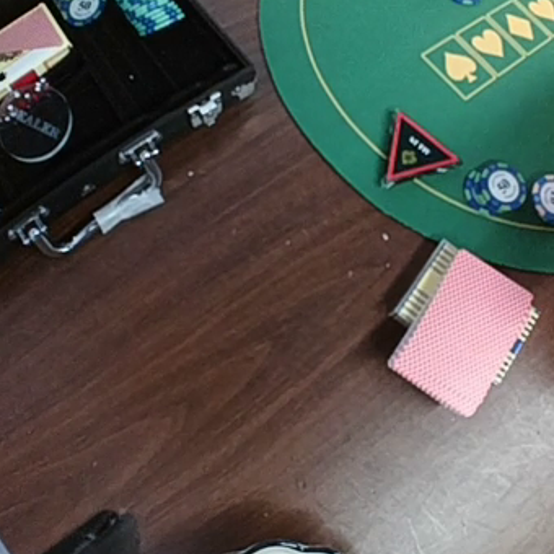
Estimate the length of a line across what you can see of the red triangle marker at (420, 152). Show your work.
True size ~ 5.5 cm
Endpoints: (389, 148), (459, 159)
Apparent size = sqrt((459 - 389)**2 + (159 - 148)**2) = 71 px
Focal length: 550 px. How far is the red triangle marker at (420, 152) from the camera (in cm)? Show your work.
Depth = focal length * true size / apparent size = 550 * 5.5 / 71 = 42.6 cm
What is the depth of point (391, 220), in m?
0.408
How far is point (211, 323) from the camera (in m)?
0.369
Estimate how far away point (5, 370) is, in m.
0.336
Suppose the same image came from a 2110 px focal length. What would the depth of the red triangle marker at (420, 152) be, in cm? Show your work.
Depth = focal length * true size / apparent size = 2110 * 5.5 / 71 = 163.5 cm
